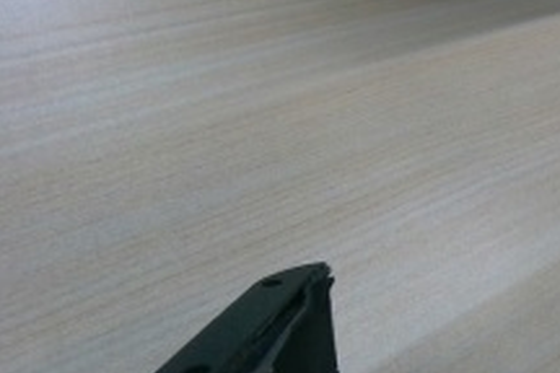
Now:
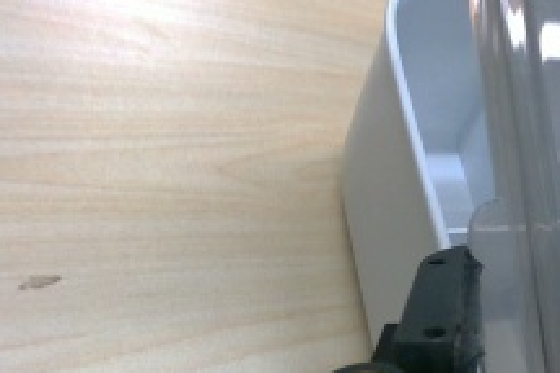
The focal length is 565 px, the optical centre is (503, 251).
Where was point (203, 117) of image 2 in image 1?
out of view
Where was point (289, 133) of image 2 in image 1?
out of view
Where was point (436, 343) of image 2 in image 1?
on the gripper
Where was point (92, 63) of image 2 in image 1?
out of view
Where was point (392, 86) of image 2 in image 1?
out of view
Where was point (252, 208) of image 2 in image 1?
out of view
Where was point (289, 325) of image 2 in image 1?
out of view
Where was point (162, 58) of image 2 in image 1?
out of view
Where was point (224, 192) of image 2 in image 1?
out of view
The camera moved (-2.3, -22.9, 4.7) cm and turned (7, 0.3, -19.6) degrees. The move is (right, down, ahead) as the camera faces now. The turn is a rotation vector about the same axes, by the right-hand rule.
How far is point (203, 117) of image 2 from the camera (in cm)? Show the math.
Same point in image 1: out of view, so can't triangulate
Estimated depth ≈ 19.9 cm
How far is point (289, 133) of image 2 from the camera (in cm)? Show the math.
Same point in image 1: out of view, so can't triangulate
Estimated depth ≈ 21.3 cm
